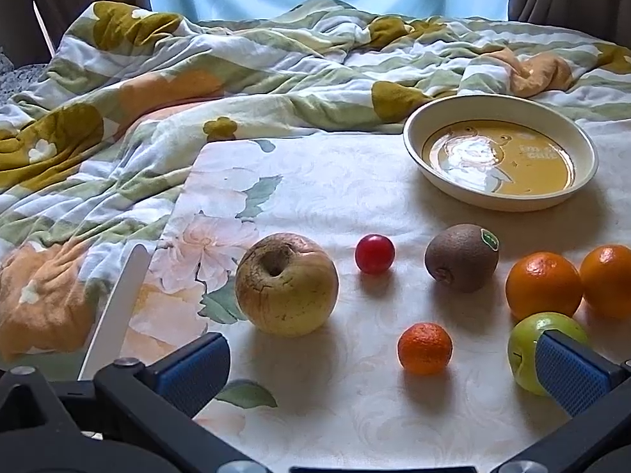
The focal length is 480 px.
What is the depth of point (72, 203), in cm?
73.6
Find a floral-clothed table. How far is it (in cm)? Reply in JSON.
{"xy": [319, 190], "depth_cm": 45.1}
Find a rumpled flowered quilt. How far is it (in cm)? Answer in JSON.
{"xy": [127, 113], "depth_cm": 89.0}
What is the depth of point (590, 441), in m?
0.068
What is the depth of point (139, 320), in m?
0.328
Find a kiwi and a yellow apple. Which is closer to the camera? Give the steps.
Kiwi: at (461, 257), depth ≈ 33.7 cm
Yellow apple: at (287, 283), depth ≈ 29.3 cm
Depths: 29.3 < 33.7
Closer: yellow apple
